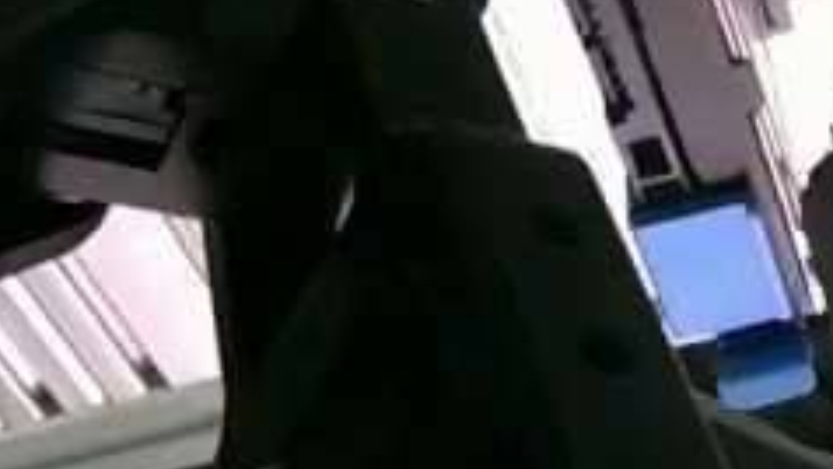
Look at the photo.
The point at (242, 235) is 25.2 cm above the table.
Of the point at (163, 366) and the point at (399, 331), the point at (399, 331) is higher.
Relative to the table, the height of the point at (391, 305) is 26.3 cm.
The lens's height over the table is 33.2 cm.
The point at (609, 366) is 27.4 cm above the table.
